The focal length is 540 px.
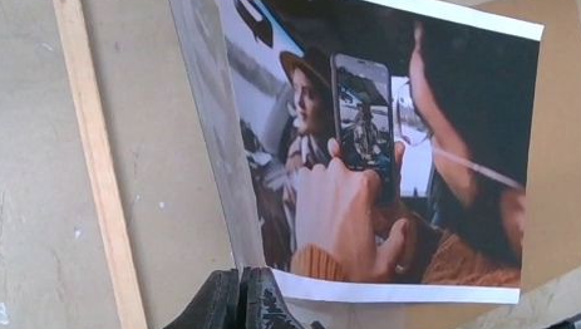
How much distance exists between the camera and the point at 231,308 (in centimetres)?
10.9

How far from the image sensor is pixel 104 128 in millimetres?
439

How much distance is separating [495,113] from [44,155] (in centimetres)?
44.0

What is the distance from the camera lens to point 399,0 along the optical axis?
0.541 metres

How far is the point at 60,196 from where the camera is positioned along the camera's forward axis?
42.6 centimetres

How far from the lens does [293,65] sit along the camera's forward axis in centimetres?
49.0

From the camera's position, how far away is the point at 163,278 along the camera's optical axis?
450 millimetres

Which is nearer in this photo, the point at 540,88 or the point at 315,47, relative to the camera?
the point at 315,47

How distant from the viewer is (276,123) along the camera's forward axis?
1.567 ft

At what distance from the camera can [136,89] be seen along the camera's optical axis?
45.1 centimetres

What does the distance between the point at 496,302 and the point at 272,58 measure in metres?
0.342

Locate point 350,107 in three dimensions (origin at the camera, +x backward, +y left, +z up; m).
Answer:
(-0.510, -0.056, 0.053)

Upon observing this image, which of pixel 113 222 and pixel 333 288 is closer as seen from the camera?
pixel 113 222

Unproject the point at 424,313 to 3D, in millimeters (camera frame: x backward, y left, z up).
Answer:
(-534, -133, -148)

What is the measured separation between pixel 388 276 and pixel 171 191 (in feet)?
0.725

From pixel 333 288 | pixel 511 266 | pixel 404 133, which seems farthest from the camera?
pixel 511 266

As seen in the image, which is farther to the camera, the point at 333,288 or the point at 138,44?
the point at 333,288

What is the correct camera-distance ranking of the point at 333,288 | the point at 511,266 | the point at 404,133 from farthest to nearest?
the point at 511,266 → the point at 404,133 → the point at 333,288

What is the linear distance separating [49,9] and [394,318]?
0.413 m

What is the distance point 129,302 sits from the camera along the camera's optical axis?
1.433 ft

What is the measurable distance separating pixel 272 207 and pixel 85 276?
16.5 cm

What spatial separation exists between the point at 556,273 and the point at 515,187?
10.9 cm

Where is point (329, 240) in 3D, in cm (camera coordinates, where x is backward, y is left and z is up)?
(-49.1, -3.5, -6.9)
